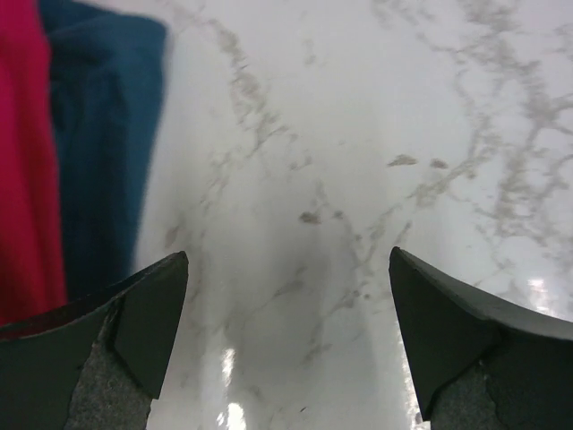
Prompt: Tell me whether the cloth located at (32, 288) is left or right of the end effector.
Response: My answer: left.

